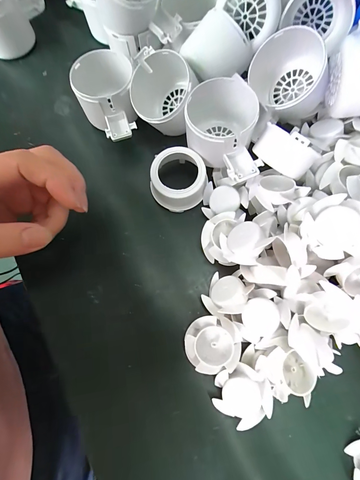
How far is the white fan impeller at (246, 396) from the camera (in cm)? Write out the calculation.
Opposite edges: (242, 362), (242, 431)
Real size ≈ 5.0 cm
Size in the image = 431 - 362 = 69 px
Focal length ≈ 250 px
Depth = focal length · real size / size in the image = 250 · 5.0 / 69 = 18.1 cm
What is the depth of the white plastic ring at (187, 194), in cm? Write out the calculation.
Opposite edges: (178, 146), (178, 212)
Real size ≈ 6.1 cm
Size in the image = 212 - 146 = 66 px
Depth = focal length · real size / size in the image = 250 · 6.1 / 66 = 23.1 cm
